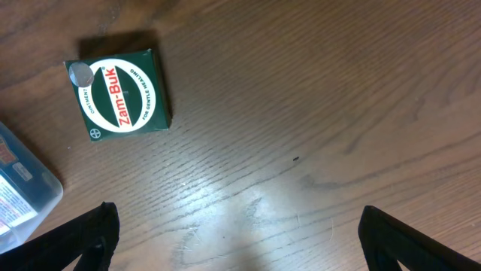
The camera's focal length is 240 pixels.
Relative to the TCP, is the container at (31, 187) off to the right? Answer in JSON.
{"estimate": false}
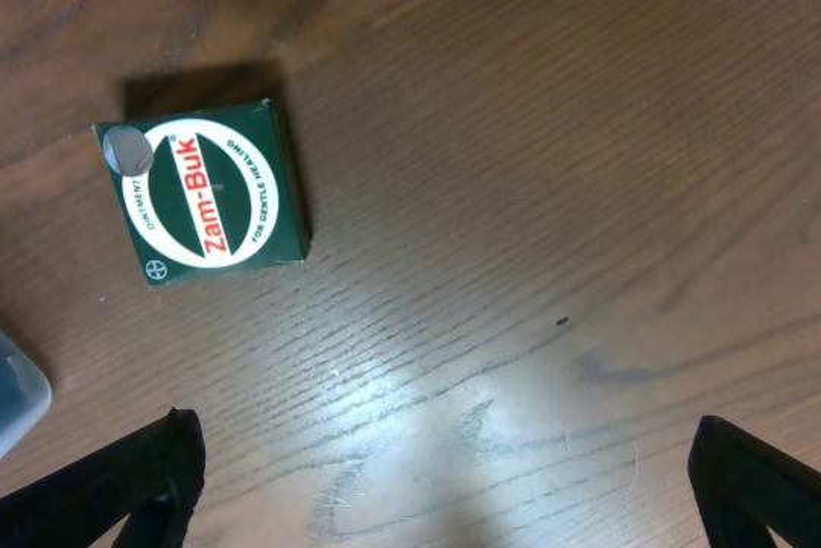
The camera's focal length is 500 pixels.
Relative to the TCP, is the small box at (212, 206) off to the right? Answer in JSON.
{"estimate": false}
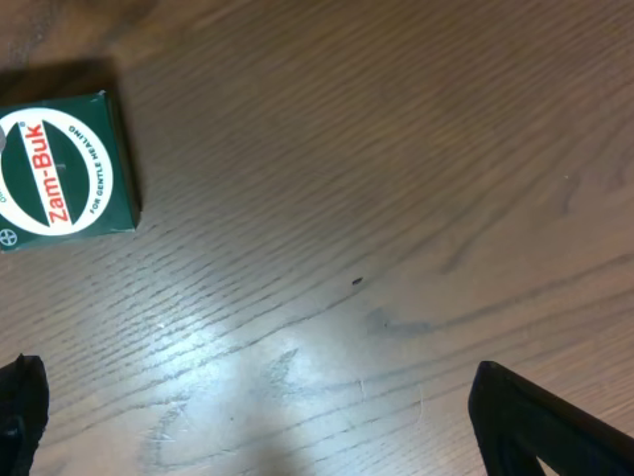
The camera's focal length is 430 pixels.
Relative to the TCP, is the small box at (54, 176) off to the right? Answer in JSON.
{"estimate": false}
